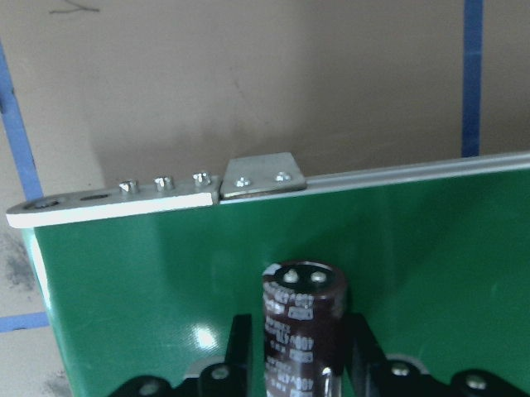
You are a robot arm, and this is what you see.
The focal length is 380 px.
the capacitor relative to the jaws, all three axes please 0.0 cm right, 1.8 cm up, 2.8 cm back.
